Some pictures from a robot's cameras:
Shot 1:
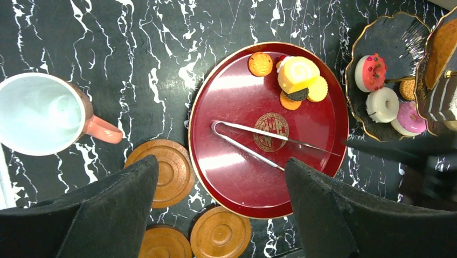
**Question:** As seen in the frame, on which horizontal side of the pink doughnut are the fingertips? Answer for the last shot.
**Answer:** Left

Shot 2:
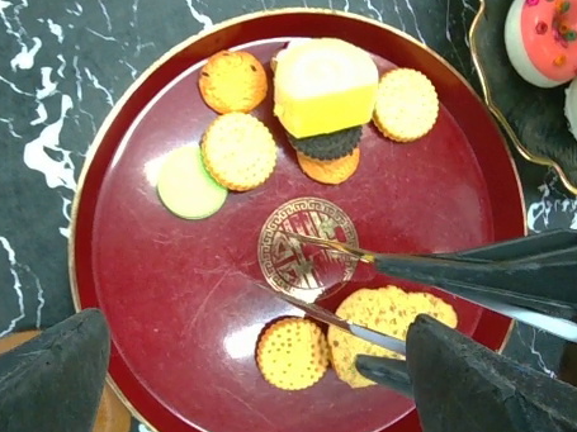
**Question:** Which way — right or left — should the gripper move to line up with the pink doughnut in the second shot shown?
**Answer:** Right

